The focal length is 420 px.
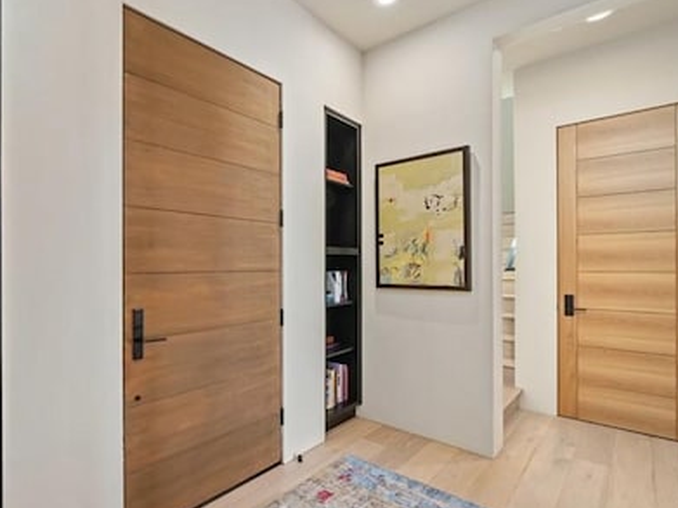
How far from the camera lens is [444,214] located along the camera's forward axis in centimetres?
302

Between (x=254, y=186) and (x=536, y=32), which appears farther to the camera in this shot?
(x=536, y=32)

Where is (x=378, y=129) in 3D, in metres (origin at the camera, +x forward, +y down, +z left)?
(3.36, -0.93, -0.25)

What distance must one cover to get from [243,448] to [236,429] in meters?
0.13

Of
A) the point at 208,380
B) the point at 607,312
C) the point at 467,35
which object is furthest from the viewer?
the point at 607,312

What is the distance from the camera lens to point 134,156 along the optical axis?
1707 mm

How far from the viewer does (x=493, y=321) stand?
283cm

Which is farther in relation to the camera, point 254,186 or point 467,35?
point 467,35

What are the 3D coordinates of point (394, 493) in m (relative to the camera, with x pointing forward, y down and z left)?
(2.28, 1.28, -0.27)

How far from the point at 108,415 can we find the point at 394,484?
5.26 feet

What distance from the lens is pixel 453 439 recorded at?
2946 millimetres

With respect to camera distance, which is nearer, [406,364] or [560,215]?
[406,364]

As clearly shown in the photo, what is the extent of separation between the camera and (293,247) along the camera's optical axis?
2631 millimetres

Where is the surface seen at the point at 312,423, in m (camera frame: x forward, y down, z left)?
(2.76, 1.13, 0.20)

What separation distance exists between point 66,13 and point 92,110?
35 centimetres

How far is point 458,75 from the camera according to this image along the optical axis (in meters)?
3.03

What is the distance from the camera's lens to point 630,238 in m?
3.53

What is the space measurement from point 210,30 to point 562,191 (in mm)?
2935

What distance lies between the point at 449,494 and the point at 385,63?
2.88 metres

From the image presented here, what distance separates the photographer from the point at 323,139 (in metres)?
2.93

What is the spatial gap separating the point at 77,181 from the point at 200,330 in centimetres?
90

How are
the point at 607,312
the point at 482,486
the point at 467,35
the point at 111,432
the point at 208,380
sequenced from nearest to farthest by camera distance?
the point at 111,432
the point at 208,380
the point at 482,486
the point at 467,35
the point at 607,312

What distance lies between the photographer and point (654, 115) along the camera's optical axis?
3.48 m
